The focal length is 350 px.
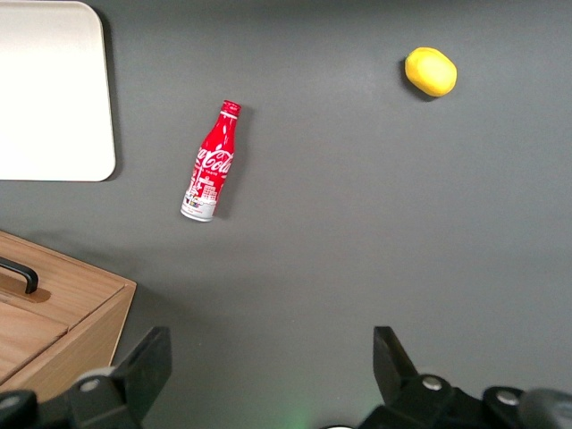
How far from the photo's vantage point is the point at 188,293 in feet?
2.007

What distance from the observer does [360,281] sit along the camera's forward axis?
0.603 meters

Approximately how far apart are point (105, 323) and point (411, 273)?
0.501 meters

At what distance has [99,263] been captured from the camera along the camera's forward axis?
1.974ft

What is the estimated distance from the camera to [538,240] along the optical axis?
1.911 ft

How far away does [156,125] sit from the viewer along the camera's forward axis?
1.806 feet

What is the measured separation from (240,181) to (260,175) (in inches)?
1.35

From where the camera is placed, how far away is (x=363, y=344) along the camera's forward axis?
24.76 inches

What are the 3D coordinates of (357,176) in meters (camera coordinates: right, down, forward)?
(0.109, -0.063, 0.563)

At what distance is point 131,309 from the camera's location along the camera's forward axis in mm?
620

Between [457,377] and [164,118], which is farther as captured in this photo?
[457,377]

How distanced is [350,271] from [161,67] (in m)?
0.452

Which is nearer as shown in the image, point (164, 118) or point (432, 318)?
point (164, 118)

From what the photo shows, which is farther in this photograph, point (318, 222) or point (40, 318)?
point (318, 222)

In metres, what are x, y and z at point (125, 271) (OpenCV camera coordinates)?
(-0.290, 0.099, 0.604)

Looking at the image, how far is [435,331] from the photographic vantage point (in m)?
0.622

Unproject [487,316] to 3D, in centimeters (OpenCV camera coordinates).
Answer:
(35.5, 18.4, 61.4)

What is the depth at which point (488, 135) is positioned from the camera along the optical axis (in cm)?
54.6

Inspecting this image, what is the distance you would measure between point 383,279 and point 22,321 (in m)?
0.526

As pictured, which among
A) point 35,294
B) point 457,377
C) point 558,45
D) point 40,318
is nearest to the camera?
point 40,318

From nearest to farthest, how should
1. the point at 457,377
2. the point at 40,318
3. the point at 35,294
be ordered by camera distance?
the point at 40,318
the point at 35,294
the point at 457,377

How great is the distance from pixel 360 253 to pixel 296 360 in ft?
0.778

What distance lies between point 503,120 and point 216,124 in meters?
0.449
